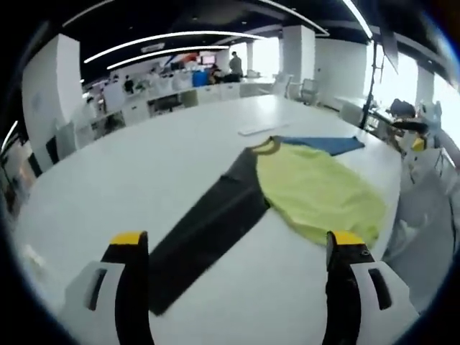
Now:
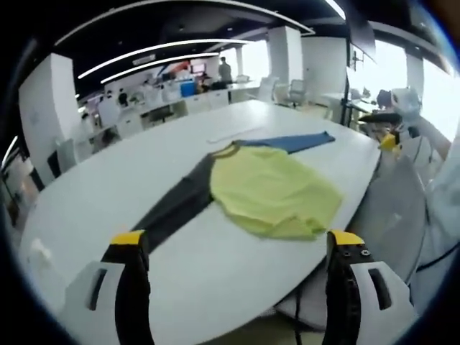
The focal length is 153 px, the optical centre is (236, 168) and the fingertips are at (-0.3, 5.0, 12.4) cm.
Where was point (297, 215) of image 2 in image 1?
[358, 224]
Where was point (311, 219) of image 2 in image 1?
[372, 227]
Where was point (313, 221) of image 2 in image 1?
[373, 229]
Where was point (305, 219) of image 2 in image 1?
[366, 227]
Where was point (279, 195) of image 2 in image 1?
[336, 201]
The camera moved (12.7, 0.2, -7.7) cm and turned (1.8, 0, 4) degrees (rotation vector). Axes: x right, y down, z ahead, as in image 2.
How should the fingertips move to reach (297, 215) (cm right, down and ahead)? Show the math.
Match in image 1: (358, 224)
Lens distortion: too large to triangulate
Estimated depth ≈ 29.5 cm
Right of the camera ≈ 12.9 cm
Down from the camera ≈ 10.0 cm
From the fingertips = (right, down, depth) - fingertips = (12.9, 10.0, 29.5) - (-0.3, 5.0, 12.4) = (13.2, 5.0, 17.1) cm
Would closing now pinch that exact spot? no
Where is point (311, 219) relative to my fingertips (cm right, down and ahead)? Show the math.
Match in image 1: (372, 227)
Lens distortion: too large to triangulate
Estimated depth ≈ 28.4 cm
Right of the camera ≈ 16.0 cm
Down from the camera ≈ 10.8 cm
From the fingertips = (right, down, depth) - fingertips = (16.0, 10.8, 28.4) - (-0.3, 5.0, 12.4) = (16.3, 5.8, 16.0) cm
Would closing now pinch that exact spot? no
